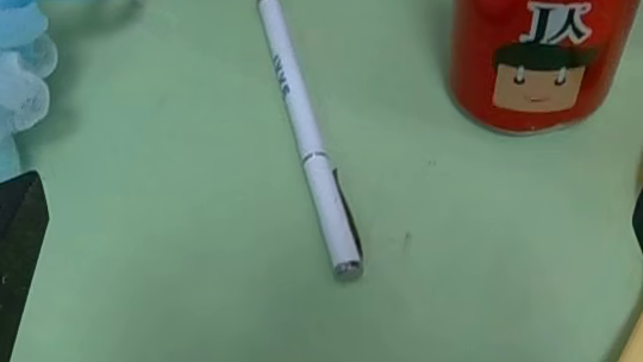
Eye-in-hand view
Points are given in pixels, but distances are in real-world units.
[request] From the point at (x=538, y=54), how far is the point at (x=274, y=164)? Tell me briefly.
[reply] About 9.7 cm.
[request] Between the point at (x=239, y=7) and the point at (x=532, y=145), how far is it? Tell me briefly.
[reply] About 13.3 cm.
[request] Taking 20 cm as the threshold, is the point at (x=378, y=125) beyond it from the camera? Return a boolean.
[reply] true
